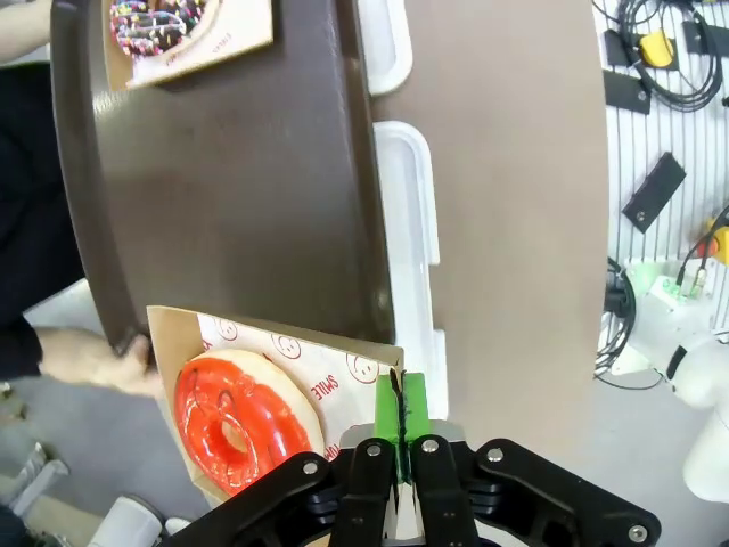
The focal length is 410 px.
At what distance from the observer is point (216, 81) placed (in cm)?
29.0

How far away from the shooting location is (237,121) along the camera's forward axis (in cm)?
29.8

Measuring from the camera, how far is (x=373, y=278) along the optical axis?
31.1 centimetres

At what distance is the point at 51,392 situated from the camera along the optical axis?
2.016 m

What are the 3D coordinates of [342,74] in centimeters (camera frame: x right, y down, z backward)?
(-1.5, -14.4, -26.8)

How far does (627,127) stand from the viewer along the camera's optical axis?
567 mm

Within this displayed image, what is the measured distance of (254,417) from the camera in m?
0.170

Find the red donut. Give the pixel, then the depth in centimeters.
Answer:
[234, 416], 17.4 centimeters

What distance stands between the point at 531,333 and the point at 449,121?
31.9 centimetres

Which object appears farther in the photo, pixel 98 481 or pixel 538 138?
pixel 98 481

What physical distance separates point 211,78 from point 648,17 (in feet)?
2.286

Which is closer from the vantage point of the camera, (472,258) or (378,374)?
(378,374)

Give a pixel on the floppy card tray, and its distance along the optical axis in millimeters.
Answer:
[332, 369], 178 millimeters

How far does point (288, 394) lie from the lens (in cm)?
17.6

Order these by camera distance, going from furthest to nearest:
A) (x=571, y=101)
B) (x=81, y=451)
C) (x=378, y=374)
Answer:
(x=81, y=451) → (x=571, y=101) → (x=378, y=374)

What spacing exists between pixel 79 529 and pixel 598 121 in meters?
4.636

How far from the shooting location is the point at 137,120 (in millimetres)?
315

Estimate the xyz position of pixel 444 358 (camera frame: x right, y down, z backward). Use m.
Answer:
(0.114, 0.112, -0.570)

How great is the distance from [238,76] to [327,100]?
0.077m
